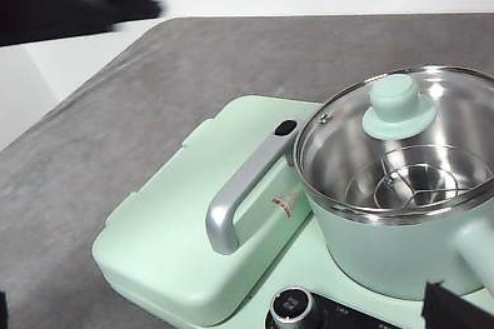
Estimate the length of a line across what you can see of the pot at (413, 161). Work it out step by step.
Real span ≈ 17.5 cm
Edges: (391, 295), (456, 68)
Apparent span = √((456 - 391)² + (295 - 68)²) = 236 px
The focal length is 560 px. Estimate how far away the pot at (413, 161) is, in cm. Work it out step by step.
Distance from the camera = focal length × real span / apparent span = 560 × 17.5 / 236 = 41.5 cm
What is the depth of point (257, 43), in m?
0.920
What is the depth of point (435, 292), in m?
0.118
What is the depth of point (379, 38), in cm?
78.9
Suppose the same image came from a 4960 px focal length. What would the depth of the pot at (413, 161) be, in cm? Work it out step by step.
Distance from the camera = focal length × real span / apparent span = 4960 × 17.5 / 236 = 367.8 cm
